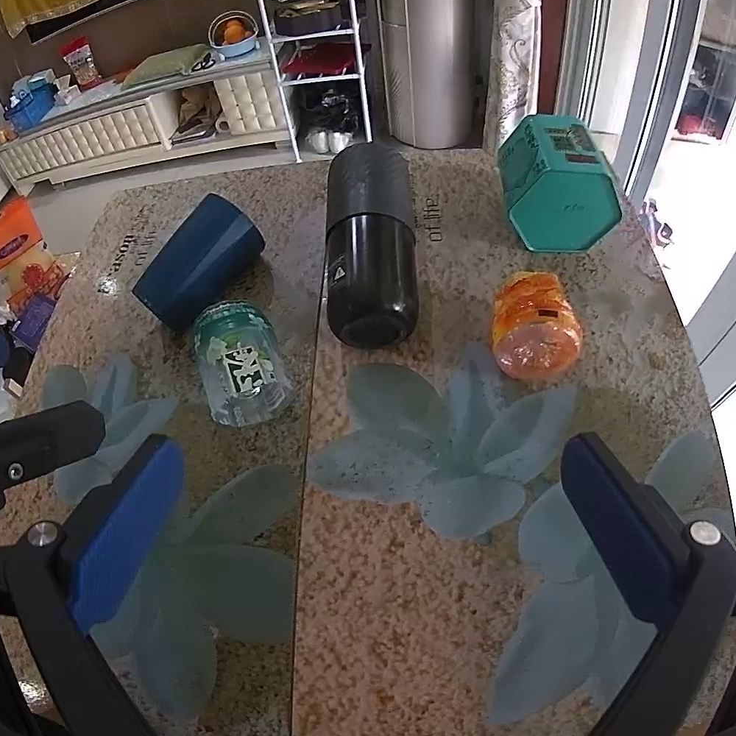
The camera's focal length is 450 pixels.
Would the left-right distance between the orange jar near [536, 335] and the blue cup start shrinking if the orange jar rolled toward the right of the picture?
no
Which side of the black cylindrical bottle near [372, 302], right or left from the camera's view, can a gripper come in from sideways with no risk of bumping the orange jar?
left
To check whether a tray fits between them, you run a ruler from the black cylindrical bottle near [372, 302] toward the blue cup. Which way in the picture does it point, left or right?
left
